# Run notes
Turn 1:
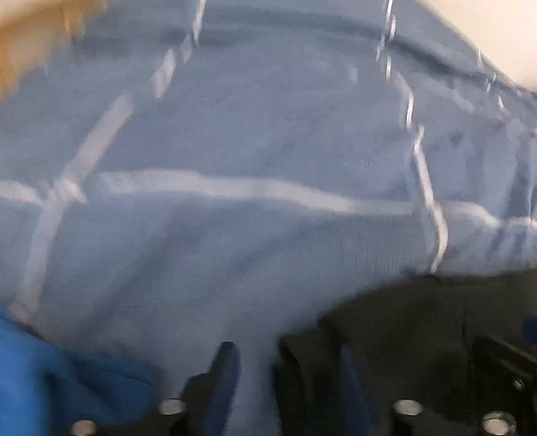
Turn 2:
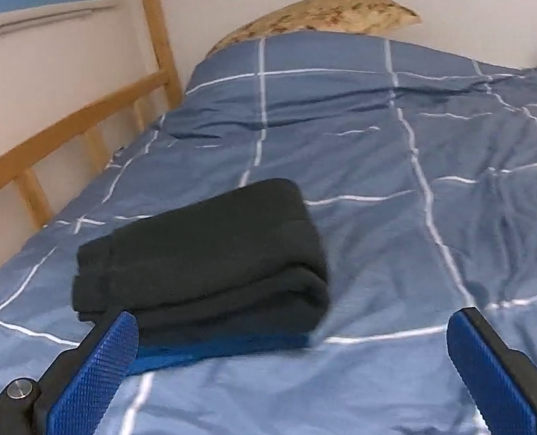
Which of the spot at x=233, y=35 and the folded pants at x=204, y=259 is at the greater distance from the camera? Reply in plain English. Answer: The spot at x=233, y=35 is further.
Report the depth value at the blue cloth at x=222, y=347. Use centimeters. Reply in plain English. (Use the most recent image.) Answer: About 37.0cm.
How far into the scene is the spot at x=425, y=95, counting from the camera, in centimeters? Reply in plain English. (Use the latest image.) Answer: Roughly 90.8cm from the viewpoint.
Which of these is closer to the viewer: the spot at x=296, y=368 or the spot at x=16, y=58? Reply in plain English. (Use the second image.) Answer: The spot at x=296, y=368, I think.
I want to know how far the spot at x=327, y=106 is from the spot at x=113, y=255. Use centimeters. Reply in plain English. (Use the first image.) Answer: Around 25.2cm, point to point.
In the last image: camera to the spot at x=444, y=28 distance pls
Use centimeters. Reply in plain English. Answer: Roughly 111.7cm.
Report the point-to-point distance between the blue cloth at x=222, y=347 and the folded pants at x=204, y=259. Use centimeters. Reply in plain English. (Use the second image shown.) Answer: 9.7cm
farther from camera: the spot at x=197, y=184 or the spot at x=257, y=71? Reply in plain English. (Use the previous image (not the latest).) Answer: The spot at x=257, y=71 lies farther out.
